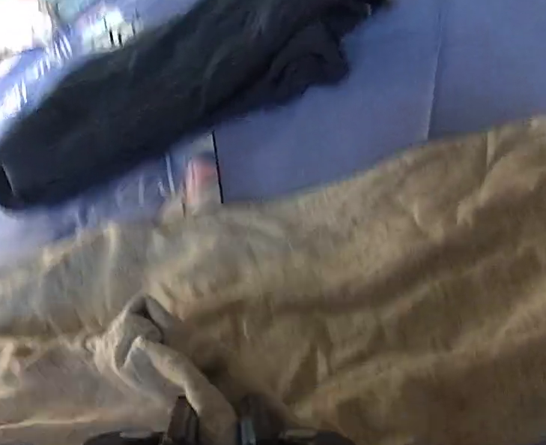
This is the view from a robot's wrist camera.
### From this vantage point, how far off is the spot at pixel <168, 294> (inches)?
Maybe 9.6 in.

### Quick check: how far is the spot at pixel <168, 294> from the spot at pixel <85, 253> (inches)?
approx 3.4 in

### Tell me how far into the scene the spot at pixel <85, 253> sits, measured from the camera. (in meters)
Depth: 0.303 m.

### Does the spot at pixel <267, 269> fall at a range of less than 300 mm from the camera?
yes

